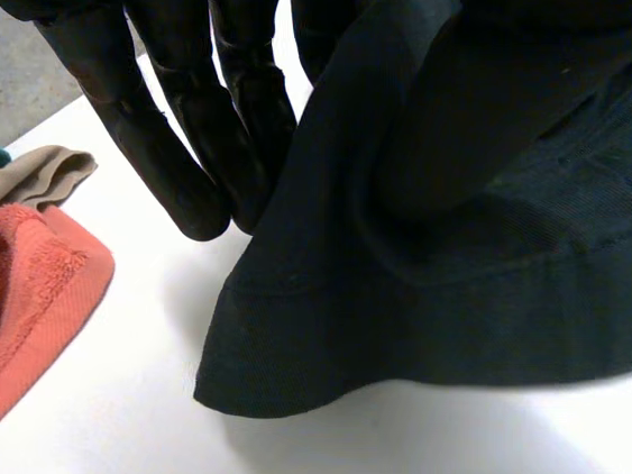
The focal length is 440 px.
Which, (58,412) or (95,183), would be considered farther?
(95,183)

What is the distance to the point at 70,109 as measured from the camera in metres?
0.51

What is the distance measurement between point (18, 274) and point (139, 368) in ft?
0.30

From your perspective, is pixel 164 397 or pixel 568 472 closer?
pixel 568 472

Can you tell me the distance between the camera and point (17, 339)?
0.621ft

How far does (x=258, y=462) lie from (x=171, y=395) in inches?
1.72

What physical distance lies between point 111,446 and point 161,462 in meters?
0.02

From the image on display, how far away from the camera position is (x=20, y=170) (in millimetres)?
304

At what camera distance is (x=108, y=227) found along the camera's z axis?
25.2cm

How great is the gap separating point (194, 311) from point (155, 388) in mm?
34

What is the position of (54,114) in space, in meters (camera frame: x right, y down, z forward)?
(-0.319, -0.150, 0.529)

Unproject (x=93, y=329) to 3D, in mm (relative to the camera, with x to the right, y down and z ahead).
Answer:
(-99, 41, 193)

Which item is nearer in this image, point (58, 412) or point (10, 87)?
point (58, 412)

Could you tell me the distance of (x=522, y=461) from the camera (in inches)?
4.54

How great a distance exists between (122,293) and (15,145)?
1.359ft

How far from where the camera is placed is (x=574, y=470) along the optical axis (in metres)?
0.11

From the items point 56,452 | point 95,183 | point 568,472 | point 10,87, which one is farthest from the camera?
point 10,87

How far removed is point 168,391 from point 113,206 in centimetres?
14.9

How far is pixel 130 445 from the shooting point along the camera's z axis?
150mm

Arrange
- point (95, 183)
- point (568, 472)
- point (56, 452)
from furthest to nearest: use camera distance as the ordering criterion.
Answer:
point (95, 183) > point (56, 452) > point (568, 472)

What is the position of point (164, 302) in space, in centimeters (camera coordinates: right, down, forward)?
(-6.6, 2.9, 19.1)

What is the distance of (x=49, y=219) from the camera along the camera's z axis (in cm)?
27.4

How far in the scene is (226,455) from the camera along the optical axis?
0.14 meters
